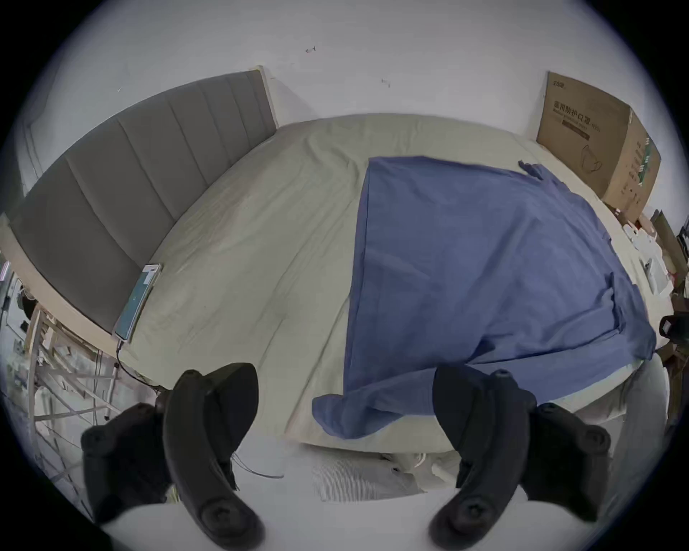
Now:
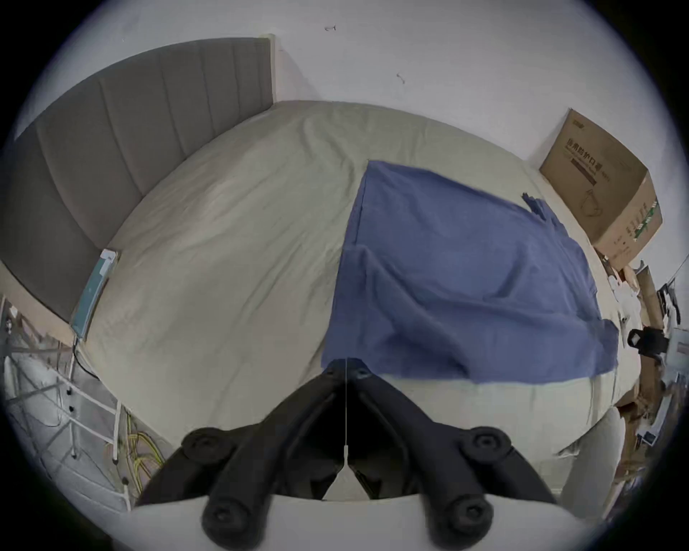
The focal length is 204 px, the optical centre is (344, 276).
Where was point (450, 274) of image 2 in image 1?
[452, 233]
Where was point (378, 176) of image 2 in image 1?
[379, 169]
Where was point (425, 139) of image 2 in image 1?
[418, 132]
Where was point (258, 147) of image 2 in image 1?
[272, 166]
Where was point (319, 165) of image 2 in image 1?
[328, 170]
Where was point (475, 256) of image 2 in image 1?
[475, 217]
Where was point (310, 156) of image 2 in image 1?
[318, 165]
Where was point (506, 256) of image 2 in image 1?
[506, 213]
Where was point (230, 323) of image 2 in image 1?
[270, 295]
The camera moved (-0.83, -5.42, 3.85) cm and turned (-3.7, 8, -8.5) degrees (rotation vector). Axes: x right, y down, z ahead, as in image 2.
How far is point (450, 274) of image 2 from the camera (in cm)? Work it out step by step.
Same point in image 1: (452, 233)
Lens distortion: too large to triangulate
Estimated depth ≈ 22.9 cm
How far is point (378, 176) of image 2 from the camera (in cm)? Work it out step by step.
Same point in image 1: (379, 169)
Lens distortion: too large to triangulate
Estimated depth ≈ 33.0 cm
